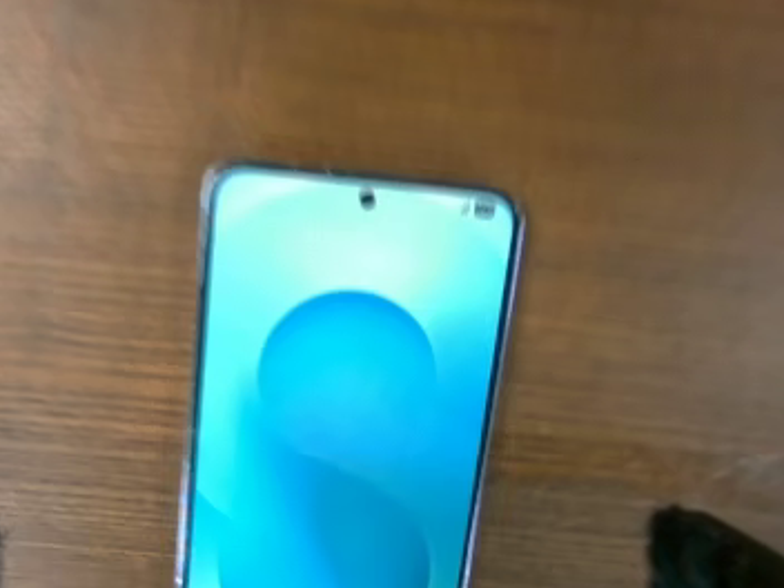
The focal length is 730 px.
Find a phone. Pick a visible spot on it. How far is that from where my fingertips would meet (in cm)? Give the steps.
Where the fingertips would meet: pixel (333, 542), depth ≈ 9.5 cm
Phone: pixel (361, 263), depth ≈ 16.1 cm
Ahead = object depth - fingertip depth = 16.1 - 9.5 = 6.6 cm
Right of the fingertips ≈ 0.6 cm
Down from the fingertips ≈ -3.9 cm
Distance = √(ahead² + right² + down²) = √(6.6² + 0.6² + (-3.9)²) = 7.7 cm
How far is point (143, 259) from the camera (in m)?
0.17
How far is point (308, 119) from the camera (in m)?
0.16
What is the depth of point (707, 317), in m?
0.18
